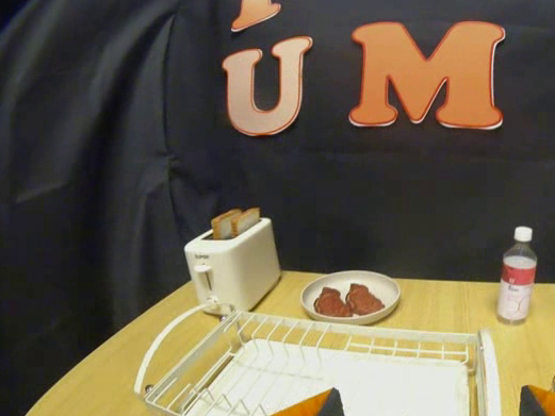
Prompt: Camera-to-spot at pixel <479, 398> range? Answer in a sentence.
Response: The range from the camera to the spot at pixel <479, 398> is 0.279 meters.

Prompt: camera to the rack near <395, 410> distance pls
Answer in a sentence. If it isn't there, say 'N/A'.
Response: The range from the camera to the rack near <395, 410> is 0.337 meters.

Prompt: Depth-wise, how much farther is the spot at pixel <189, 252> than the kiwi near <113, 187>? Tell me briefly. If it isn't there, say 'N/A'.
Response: N/A

